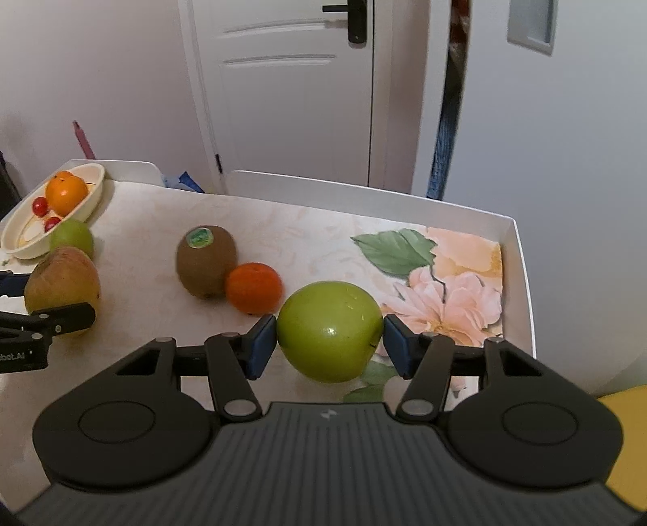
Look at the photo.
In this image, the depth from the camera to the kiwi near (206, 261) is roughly 20.1 centimeters.
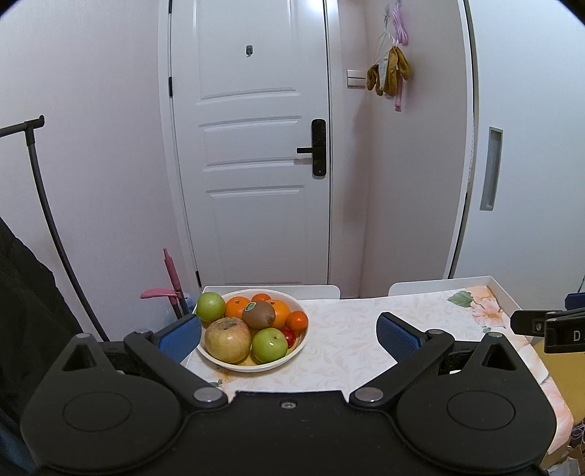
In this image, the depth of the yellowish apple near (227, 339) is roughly 37.0 centimeters.
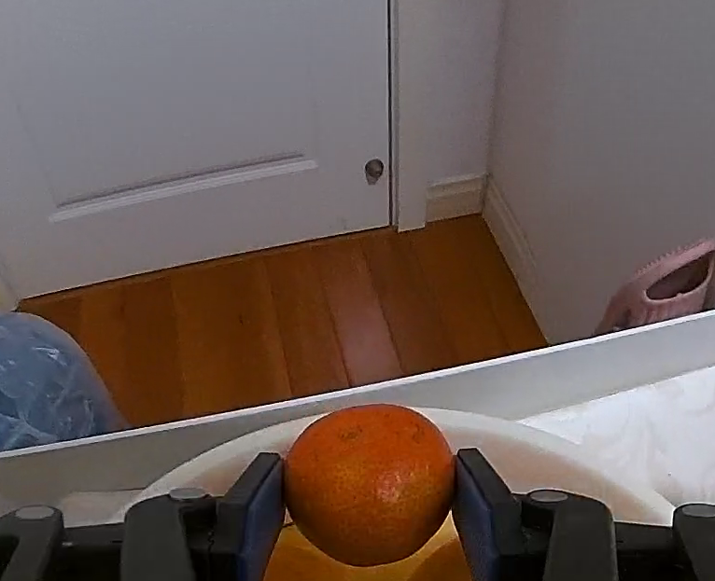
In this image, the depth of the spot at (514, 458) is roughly 19.1 centimeters.
